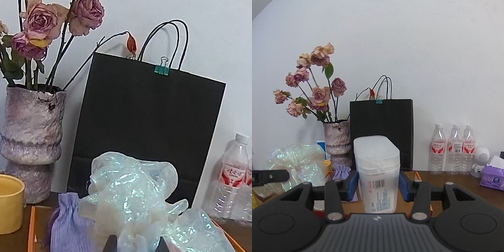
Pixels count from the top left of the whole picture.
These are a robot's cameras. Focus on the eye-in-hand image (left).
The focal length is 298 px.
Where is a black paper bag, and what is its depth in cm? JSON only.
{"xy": [148, 126], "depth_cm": 54.7}
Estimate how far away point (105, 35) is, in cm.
60.1
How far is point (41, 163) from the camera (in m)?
0.567
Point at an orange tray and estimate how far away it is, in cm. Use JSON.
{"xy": [32, 233], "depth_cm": 38.3}
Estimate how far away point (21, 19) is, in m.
0.416
